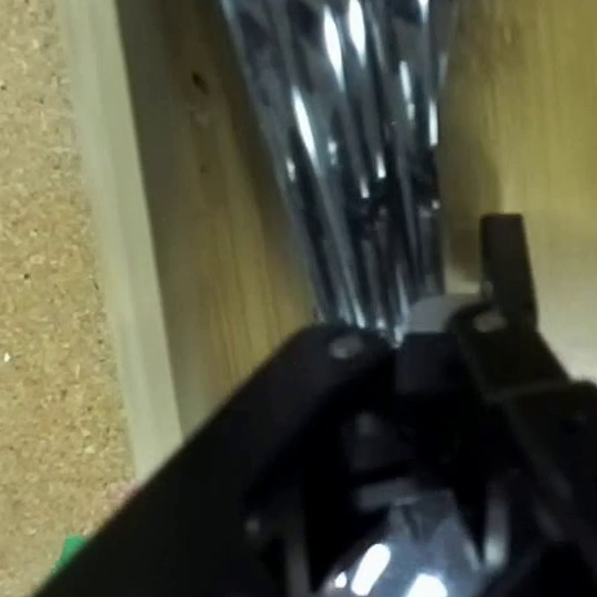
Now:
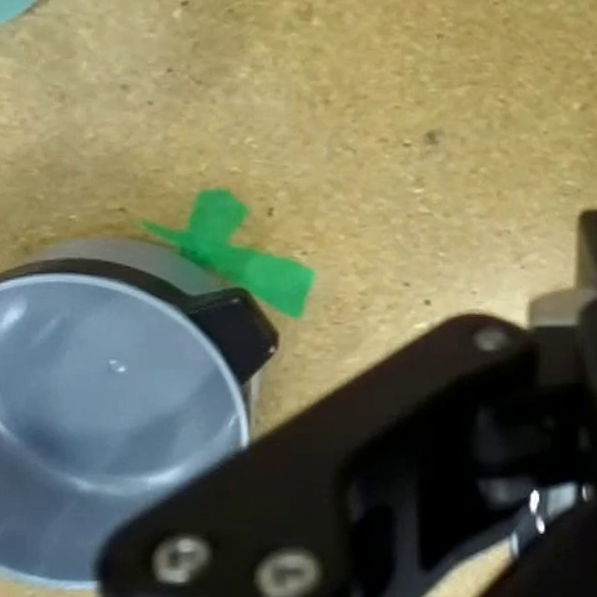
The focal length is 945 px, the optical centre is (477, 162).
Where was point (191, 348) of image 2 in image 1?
out of view
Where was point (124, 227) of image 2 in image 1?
out of view
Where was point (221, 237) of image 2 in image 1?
out of view
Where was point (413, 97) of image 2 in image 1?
out of view
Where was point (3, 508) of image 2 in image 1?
out of view
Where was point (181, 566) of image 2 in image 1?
on the gripper
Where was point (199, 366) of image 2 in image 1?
out of view
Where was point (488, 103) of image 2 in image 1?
out of view
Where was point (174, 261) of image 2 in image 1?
out of view
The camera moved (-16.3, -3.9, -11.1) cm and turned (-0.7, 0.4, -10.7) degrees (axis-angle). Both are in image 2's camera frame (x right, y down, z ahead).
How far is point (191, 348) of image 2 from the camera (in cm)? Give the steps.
In image 1: out of view, so can't triangulate
Depth ~ 39.3 cm
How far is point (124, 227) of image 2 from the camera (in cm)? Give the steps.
In image 1: out of view, so can't triangulate
Depth ~ 38.6 cm
